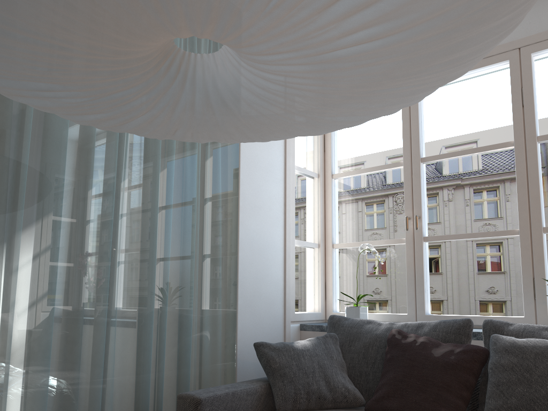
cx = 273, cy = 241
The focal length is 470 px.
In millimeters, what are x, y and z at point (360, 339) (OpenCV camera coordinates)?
(467, 533, 2560)

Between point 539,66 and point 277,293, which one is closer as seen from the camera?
point 277,293

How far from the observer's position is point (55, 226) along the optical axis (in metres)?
1.95

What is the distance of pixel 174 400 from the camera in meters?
2.36

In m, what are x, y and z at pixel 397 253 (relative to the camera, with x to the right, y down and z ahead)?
(16.29, 1.70, 62.51)

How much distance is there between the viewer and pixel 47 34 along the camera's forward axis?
869 millimetres

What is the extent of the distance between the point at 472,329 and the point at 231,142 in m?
1.55

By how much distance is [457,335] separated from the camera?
2.30 metres

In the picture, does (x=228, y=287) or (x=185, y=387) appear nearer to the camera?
(x=185, y=387)

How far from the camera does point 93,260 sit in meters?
2.07

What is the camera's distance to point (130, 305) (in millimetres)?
2202

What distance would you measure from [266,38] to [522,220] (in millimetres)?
2357

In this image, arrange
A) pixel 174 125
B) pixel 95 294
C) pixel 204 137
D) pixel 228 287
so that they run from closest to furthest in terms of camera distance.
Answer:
pixel 174 125 < pixel 204 137 < pixel 95 294 < pixel 228 287

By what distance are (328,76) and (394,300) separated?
63475 millimetres

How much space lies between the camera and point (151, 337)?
2280mm

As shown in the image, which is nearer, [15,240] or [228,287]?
[15,240]

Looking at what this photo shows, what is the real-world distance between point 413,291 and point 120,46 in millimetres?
2578

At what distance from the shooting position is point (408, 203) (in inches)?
125

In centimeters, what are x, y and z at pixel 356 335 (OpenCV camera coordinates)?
(45, 52, 260)

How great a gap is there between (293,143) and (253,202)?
641 mm

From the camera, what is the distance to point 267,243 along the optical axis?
3021 millimetres

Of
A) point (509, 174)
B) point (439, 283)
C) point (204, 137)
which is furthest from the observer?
point (439, 283)

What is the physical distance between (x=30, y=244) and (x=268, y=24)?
1.46 m
